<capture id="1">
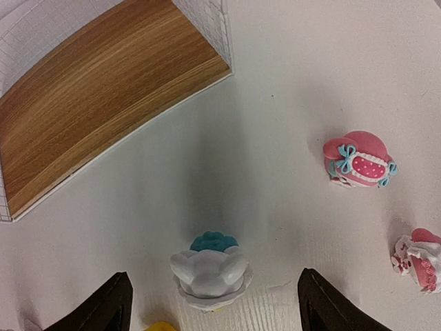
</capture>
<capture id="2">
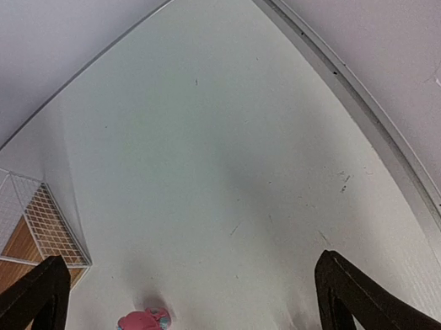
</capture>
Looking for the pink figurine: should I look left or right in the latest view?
left
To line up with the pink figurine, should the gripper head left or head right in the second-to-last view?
right
